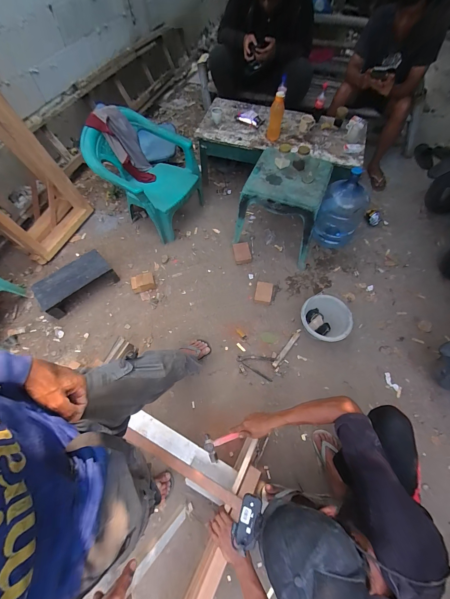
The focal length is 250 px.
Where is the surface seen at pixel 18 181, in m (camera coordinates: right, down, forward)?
(-1.278, -0.732, 1.562)

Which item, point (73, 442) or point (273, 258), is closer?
point (73, 442)

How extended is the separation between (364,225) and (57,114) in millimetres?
2060

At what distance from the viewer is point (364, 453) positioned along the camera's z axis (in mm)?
644

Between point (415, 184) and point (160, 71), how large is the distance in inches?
80.93

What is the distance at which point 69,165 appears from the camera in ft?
5.670

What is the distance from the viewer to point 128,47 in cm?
166.5

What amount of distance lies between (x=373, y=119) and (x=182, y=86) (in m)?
1.509

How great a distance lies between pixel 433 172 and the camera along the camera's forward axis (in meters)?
1.325

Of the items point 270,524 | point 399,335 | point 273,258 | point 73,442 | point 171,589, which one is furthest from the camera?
point 273,258

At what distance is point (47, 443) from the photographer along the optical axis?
0.332 meters

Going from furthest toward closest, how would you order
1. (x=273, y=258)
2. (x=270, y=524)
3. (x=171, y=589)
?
(x=273, y=258)
(x=171, y=589)
(x=270, y=524)

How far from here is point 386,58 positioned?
129.4 centimetres

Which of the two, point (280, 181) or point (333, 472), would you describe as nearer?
point (333, 472)

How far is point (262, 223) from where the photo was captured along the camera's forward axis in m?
1.656

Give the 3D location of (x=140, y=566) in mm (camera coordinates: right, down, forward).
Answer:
(-179, 568, 536)

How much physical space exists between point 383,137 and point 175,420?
6.420ft

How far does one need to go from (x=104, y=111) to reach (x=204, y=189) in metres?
0.728

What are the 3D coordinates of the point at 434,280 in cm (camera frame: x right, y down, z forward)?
(116.6, -10.4, 140.4)

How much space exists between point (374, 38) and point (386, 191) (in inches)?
36.89

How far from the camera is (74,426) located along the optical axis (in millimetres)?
459

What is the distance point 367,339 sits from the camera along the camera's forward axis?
1.317 meters

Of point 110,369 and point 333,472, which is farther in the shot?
point 333,472
